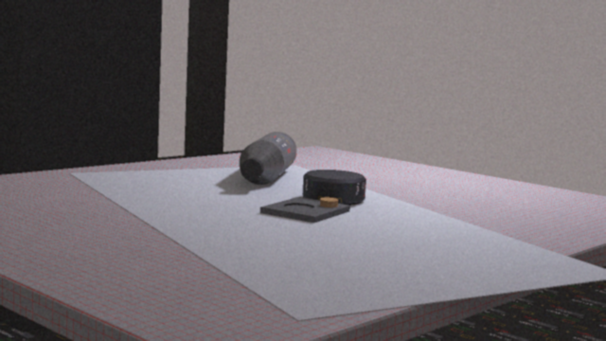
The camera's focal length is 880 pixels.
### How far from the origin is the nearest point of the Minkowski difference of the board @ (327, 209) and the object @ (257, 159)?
Approximately 76 mm.

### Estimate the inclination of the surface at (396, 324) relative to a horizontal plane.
Approximately 90 deg.

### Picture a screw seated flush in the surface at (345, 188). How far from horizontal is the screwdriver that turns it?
Approximately 0 deg.

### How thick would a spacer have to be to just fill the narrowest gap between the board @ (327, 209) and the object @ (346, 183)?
Approximately 10 mm.

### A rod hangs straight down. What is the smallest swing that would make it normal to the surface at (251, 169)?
Approximately 90 deg.

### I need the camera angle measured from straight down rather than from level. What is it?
Approximately 81 deg.

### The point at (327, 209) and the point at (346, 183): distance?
Approximately 75 mm.

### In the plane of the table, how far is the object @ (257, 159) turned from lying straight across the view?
Approximately 81 deg.

